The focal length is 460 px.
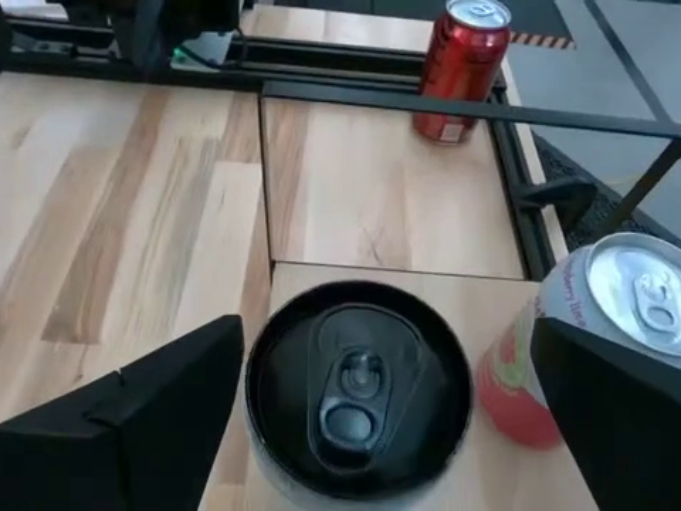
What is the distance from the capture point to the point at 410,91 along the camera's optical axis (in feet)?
1.584

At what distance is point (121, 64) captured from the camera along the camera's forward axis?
0.469 metres

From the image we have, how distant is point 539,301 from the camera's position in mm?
195

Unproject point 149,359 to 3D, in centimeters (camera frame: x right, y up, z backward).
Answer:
(-3.3, -1.8, -8.0)

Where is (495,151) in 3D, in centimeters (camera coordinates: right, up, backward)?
(15.8, 10.6, -46.5)

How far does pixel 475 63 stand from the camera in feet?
1.273

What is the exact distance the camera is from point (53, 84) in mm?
467

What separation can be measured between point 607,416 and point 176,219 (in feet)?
1.179

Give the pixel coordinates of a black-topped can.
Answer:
(358, 386)

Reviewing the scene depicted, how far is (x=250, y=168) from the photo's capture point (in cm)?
42.3

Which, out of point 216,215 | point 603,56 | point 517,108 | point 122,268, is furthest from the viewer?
point 603,56

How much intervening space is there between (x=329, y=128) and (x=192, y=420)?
0.413 metres

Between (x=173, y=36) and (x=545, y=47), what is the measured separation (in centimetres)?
249.5

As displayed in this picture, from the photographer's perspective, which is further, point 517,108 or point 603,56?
point 603,56

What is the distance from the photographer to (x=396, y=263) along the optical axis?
1.233 ft

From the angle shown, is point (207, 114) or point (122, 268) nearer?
point (122, 268)

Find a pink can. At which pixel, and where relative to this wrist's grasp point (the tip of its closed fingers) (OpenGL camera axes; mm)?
[566,294], offset (75, 4, -66)

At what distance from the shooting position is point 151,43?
0.880 ft

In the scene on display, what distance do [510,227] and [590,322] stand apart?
253mm
